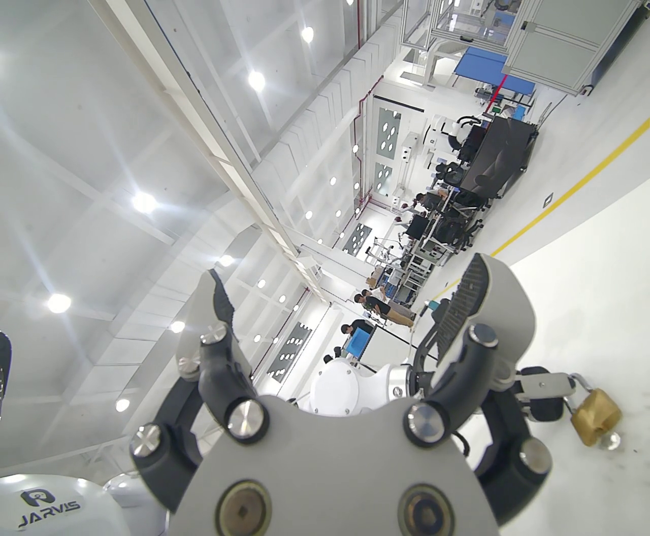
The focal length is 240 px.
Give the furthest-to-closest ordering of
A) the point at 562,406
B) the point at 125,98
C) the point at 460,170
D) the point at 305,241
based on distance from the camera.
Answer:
the point at 305,241
the point at 460,170
the point at 125,98
the point at 562,406

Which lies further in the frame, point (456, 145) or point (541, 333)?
point (456, 145)

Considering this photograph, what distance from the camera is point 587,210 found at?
145.4 centimetres

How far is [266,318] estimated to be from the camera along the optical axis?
6337 millimetres

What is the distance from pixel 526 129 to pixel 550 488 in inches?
171.68

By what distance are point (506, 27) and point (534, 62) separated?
16.85 inches

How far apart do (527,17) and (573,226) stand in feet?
6.207

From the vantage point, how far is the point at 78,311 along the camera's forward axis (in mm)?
2839

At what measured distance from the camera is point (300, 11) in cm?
381.6

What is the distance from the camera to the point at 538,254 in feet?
1.573

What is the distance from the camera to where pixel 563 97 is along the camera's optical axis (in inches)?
108.13

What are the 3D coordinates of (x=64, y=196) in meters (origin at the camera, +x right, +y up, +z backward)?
(-2.812, 0.605, -2.377)

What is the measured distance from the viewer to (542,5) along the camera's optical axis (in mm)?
1731

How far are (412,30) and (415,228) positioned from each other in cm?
333.6

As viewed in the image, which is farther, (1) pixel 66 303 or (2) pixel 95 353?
(2) pixel 95 353

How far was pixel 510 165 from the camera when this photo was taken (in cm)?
309.7

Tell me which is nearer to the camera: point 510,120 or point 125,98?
point 125,98

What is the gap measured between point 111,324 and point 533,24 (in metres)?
5.825

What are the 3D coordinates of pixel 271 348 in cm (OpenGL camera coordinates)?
(-153.4, -272.8, -685.9)

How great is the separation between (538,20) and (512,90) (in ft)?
12.241

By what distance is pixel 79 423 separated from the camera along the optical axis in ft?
9.781

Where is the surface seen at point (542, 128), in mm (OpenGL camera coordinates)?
(2973, 1707, -3131)

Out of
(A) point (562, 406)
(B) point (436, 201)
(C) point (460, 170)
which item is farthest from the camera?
(B) point (436, 201)
